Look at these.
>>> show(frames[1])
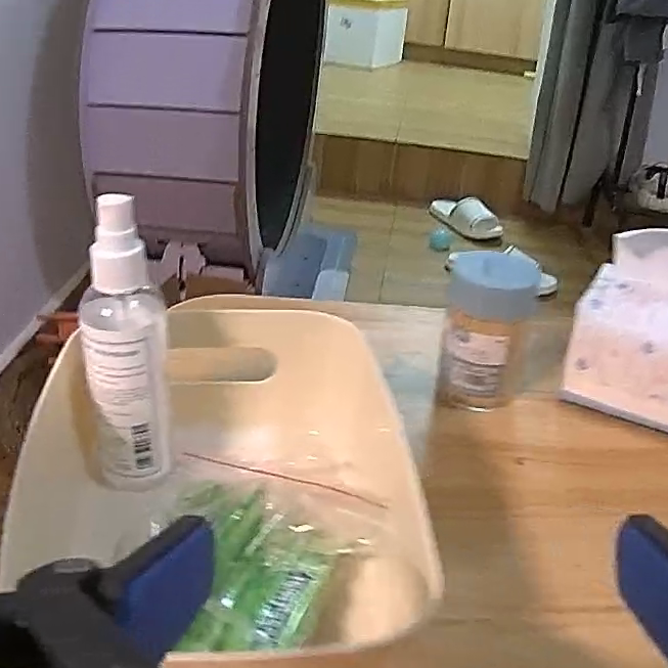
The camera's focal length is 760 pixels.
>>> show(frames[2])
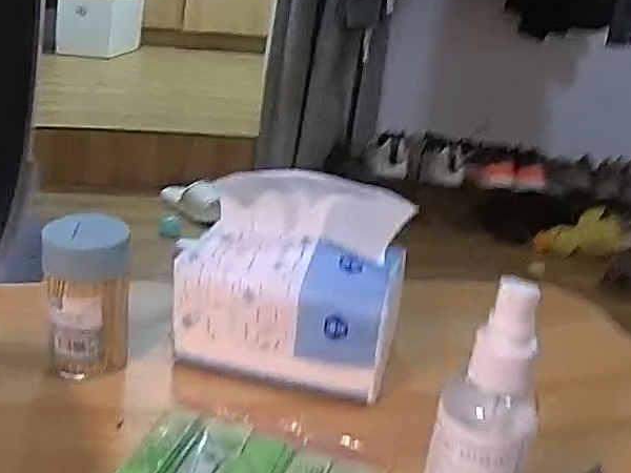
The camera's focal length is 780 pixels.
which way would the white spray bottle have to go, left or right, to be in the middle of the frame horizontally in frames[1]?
right
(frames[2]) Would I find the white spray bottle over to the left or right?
right
